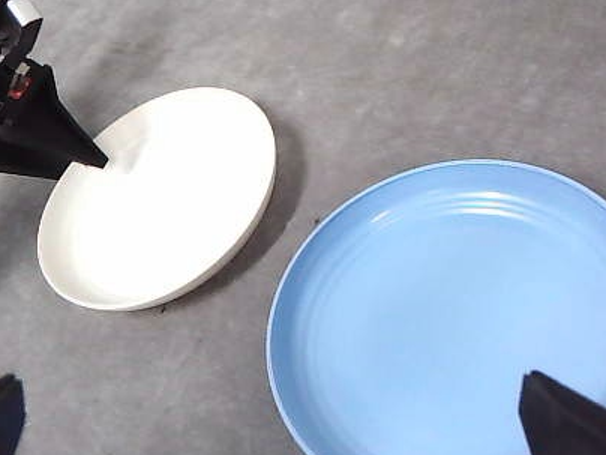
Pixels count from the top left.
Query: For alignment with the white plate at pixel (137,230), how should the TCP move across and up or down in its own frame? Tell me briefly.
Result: It's 10.2cm left and 11.2cm down.
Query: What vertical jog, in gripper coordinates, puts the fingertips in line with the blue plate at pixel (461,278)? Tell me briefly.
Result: Shift 8.7cm down.
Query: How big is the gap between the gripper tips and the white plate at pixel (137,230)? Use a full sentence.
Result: The gap between the jaw tips and the white plate at pixel (137,230) is about 40.2cm.
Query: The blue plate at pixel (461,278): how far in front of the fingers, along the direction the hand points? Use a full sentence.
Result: Counting only the direction the gripper points, the blue plate at pixel (461,278) is ahead of the jaw tips by 23.5cm.
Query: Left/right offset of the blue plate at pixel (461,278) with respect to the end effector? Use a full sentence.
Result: The arm's lateral step to align the jaws with the blue plate at pixel (461,278) is 10.5cm right.
